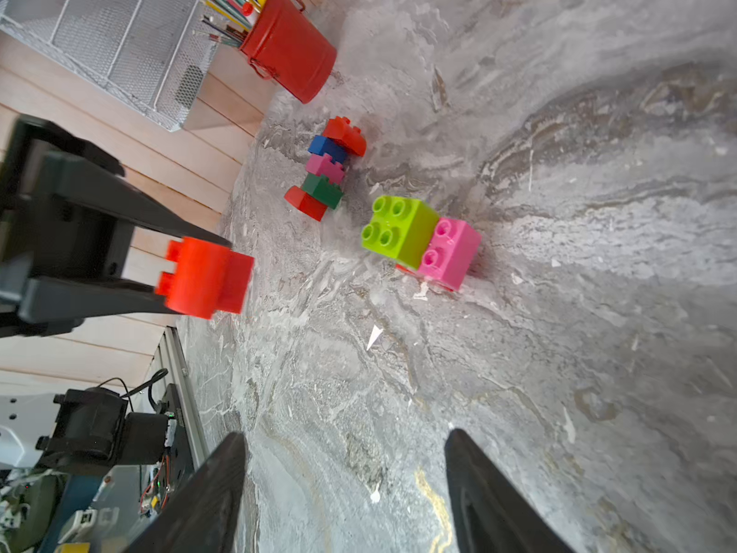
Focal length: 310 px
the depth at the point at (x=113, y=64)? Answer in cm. 45.5 centimeters
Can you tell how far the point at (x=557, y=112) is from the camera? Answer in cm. 19.3 centimeters
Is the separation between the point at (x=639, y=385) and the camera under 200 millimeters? yep
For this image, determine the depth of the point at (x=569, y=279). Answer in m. 0.161 meters
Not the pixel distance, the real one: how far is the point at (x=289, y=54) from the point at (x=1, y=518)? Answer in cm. 90.6 centimeters
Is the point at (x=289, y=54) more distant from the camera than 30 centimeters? yep
